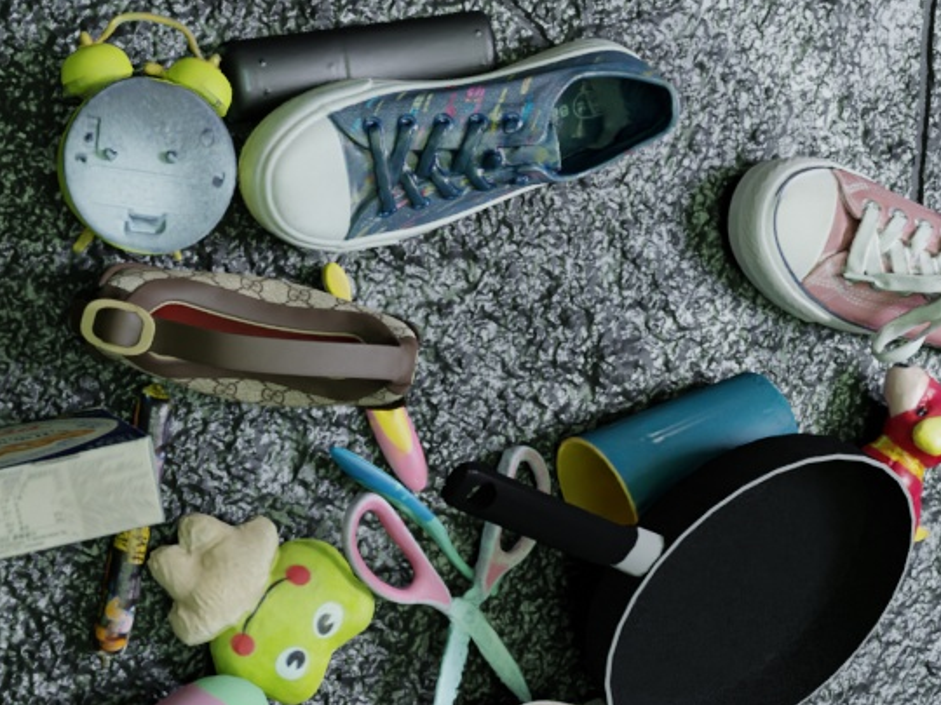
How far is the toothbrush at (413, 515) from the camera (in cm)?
87.9
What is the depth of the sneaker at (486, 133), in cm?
81.2
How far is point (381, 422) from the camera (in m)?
0.85
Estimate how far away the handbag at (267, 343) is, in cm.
76.4
